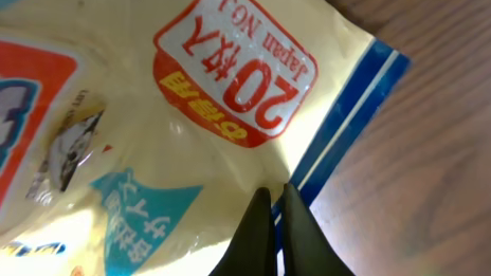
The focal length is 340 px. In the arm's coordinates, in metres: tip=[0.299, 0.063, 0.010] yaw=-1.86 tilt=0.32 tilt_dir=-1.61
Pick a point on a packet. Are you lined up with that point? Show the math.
Packet: at (157, 81)
Where the gripper would land: (248, 174)
Offset right in the image ≈ -0.025 m
Offset up in the image ≈ 0.033 m
Image right, in the arm's axes = (cos(yaw), sin(yaw)) = (cos(-1.86), sin(-1.86)) = (-0.285, -0.958)
Image up, in the arm's axes = (-sin(yaw), cos(yaw)) = (0.958, -0.285)
Move = offset right × image right + offset up × image up = -0.025 × (-0.285, -0.958) + 0.033 × (0.958, -0.285) = (0.039, 0.015) m
Target = tip + move = (0.299, 0.063) + (0.039, 0.015) = (0.338, 0.078) m
Length of the move = √(0.039² + 0.015²) = 0.042 m
Lined up (within 0.02 m)? 0.042 ≥ 0.02, so no
